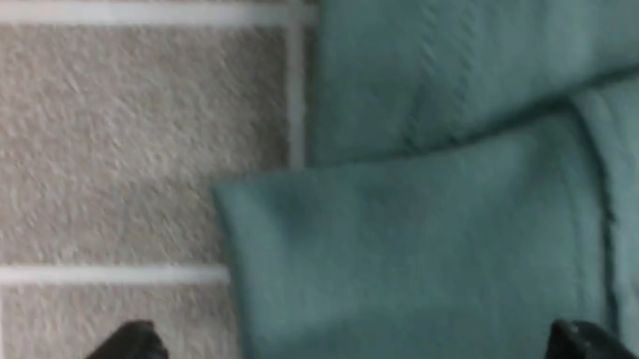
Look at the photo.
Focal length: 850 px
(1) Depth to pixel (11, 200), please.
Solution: Around 13.1 cm
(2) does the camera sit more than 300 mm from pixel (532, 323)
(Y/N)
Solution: N
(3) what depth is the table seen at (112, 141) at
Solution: Around 13.0 cm
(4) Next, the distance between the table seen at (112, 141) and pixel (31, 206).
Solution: Around 1.6 cm
